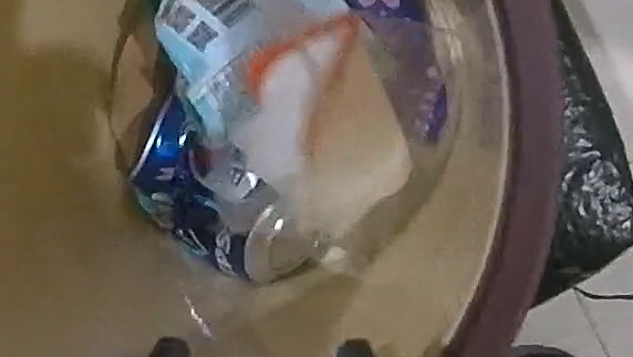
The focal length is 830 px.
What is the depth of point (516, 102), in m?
0.17
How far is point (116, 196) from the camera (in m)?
0.44
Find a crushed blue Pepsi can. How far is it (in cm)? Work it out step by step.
Location: (203, 200)
Opposite edges: (145, 138), (284, 276)
Size in pixels = √((284 − 145)² + (276 − 138)²) = 196 px
Physical size ≈ 10.0 cm
Depth = focal length × physical size ÷ size in pixels = 830 × 10.0 ÷ 196 = 42.3 cm
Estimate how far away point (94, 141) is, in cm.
43.5
